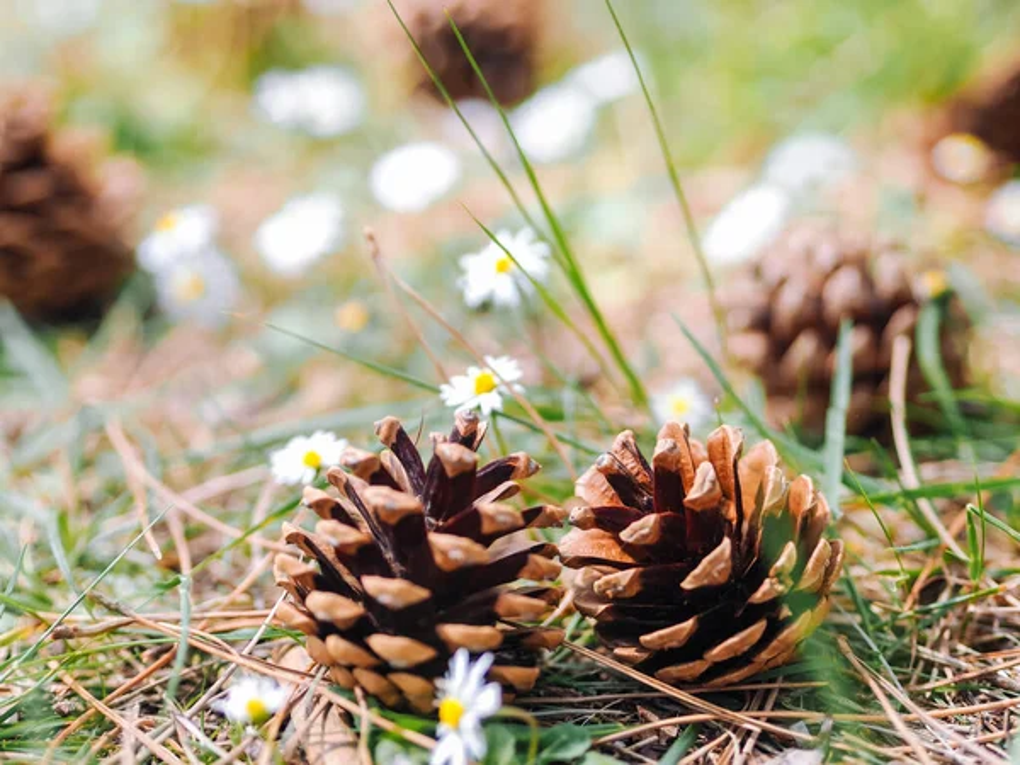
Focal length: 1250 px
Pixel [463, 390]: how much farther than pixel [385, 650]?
About 0.045 m.
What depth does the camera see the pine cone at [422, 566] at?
Somewhere near 0.256 m.
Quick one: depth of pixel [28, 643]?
Approximately 0.291 m.
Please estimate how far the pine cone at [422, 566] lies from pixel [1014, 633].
Close to 0.135 m.
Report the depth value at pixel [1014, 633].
Somewhere near 0.281 m.
